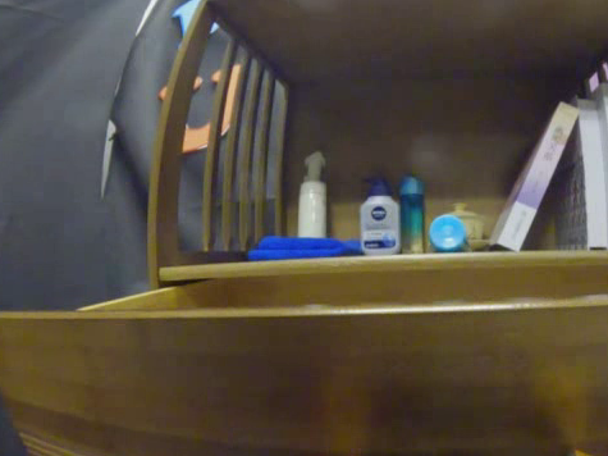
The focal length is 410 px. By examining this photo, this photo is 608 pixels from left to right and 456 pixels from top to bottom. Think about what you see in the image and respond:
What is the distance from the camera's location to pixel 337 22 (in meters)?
0.516

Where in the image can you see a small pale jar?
(472,224)

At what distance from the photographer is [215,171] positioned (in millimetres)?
509

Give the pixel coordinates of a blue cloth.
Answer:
(302, 249)

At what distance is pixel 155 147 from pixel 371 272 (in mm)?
263

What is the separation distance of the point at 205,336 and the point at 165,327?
0.018m

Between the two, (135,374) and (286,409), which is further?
(135,374)

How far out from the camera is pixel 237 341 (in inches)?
5.24

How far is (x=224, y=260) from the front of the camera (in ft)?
1.697

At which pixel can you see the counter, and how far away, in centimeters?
(440,265), 30.8 centimeters

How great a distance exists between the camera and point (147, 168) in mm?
1246

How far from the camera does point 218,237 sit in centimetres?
54.0

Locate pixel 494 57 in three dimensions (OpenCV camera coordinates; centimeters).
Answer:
(26.9, -33.4, 56.7)

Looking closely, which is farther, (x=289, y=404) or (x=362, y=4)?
(x=362, y=4)

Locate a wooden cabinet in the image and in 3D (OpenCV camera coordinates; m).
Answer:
(429, 26), at (0.139, -0.338, 0.505)

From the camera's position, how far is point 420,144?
0.673m

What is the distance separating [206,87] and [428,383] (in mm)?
1275

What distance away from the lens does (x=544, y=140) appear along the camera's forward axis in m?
0.447

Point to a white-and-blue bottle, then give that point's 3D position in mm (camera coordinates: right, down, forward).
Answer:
(380,219), at (119, -15, 639)

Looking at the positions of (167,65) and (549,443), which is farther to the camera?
(167,65)

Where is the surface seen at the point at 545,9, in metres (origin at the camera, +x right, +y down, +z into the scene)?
(0.262, -0.353, 0.401)

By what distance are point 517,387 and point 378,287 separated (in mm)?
238

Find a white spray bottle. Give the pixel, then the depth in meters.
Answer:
[312,197], 0.675 meters
